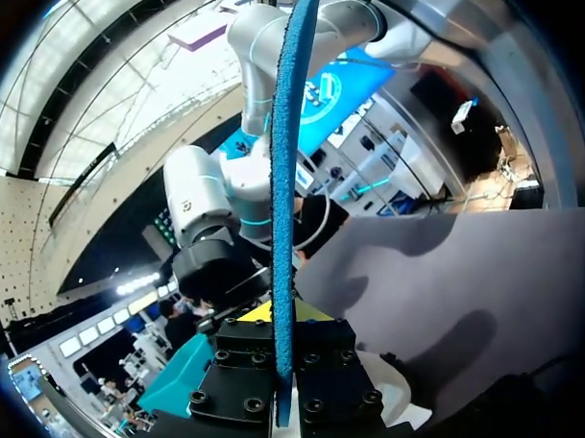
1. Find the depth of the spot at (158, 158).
461.6 centimeters
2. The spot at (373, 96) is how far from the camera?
144.3 centimeters
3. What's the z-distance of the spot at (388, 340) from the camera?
22.6 centimeters
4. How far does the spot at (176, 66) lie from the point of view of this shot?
325.9 centimeters
